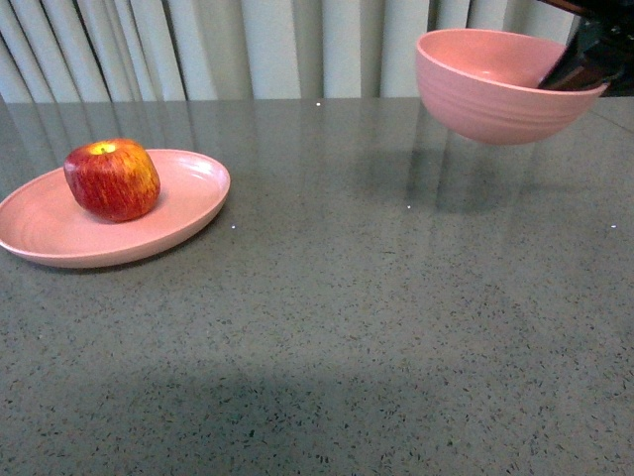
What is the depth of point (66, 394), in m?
0.21
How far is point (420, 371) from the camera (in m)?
0.23
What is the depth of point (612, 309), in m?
0.27
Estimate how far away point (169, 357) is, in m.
0.23
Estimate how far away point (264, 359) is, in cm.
23.2
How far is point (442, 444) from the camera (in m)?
0.19
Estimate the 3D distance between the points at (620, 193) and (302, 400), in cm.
40.6
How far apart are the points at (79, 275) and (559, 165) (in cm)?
52.3
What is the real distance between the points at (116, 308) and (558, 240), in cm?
36.0
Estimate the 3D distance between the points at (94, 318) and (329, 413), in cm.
17.1
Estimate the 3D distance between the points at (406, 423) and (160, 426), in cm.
12.7
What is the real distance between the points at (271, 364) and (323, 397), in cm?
3.7
